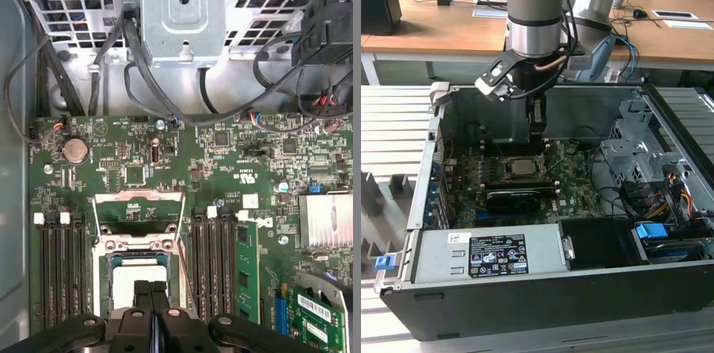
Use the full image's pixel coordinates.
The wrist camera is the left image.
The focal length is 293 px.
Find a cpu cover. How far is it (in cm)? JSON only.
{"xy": [137, 194], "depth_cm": 24.2}
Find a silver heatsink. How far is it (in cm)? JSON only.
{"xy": [333, 219], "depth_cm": 23.3}
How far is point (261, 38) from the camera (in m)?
0.24
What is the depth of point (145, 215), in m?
0.24
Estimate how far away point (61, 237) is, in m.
0.24
